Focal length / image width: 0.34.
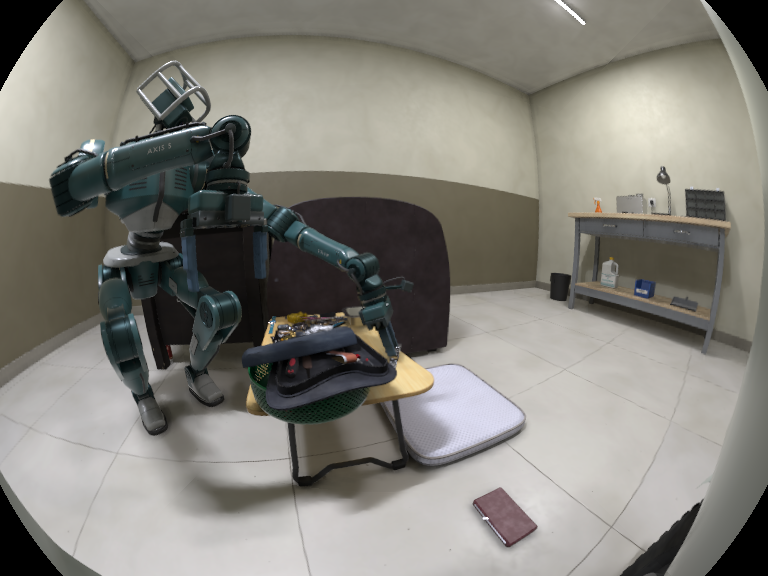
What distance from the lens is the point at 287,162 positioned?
1885mm

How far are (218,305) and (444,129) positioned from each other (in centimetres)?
256.0

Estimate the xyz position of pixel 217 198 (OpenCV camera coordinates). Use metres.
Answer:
(-0.220, -0.118, 0.280)

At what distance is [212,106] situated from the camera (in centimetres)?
153.8

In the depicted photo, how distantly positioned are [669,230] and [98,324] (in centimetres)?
460.1

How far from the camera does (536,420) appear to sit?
0.694 m

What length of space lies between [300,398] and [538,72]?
3689mm

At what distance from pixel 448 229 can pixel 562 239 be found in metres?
1.477

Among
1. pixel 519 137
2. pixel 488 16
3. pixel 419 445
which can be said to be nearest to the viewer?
pixel 419 445

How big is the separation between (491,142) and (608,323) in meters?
2.209

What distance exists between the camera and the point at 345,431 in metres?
0.713

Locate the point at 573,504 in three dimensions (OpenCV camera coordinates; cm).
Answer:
(45.2, 51.7, 34.4)

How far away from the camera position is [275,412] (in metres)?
0.368

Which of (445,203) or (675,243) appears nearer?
(675,243)

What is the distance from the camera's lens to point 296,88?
68.77 inches

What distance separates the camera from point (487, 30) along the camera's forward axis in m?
1.458

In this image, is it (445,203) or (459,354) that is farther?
(445,203)

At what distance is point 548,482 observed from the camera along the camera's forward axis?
438 mm

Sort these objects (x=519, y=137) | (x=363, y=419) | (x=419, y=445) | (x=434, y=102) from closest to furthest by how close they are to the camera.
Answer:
(x=419, y=445) → (x=363, y=419) → (x=434, y=102) → (x=519, y=137)

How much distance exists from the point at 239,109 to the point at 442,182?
79.60 inches

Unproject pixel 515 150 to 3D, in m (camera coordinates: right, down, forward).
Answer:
(1.589, -1.662, 2.561)

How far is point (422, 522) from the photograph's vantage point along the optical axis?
15.56 inches
